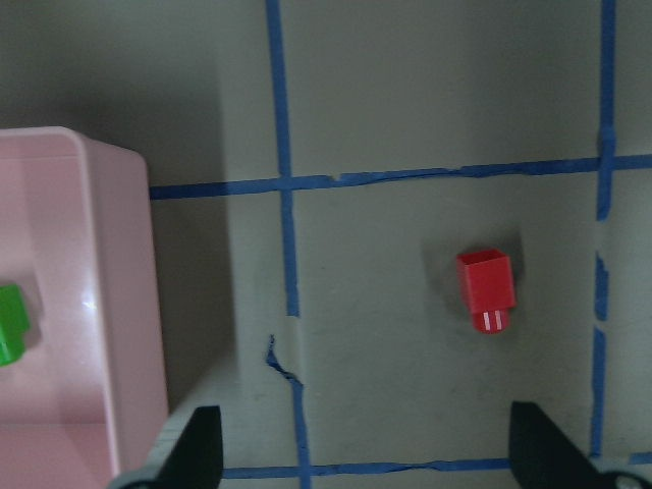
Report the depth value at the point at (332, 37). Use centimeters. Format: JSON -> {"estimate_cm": 32.8}
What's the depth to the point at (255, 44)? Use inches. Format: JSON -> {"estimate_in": 13.0}
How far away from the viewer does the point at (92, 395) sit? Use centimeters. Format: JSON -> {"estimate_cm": 37.4}
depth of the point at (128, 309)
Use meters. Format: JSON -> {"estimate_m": 0.304}
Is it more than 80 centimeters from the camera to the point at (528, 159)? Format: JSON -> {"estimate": false}
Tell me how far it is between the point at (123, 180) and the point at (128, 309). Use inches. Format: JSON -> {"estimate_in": 3.2}
